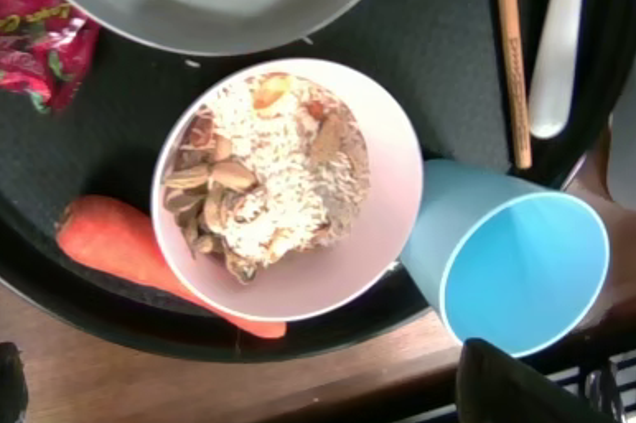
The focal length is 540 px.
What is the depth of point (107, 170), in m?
0.26
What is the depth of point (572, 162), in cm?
28.8
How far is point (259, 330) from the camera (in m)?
0.28
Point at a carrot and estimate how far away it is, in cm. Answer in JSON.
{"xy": [106, 236], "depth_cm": 23.5}
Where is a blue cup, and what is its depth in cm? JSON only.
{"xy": [505, 257], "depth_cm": 26.9}
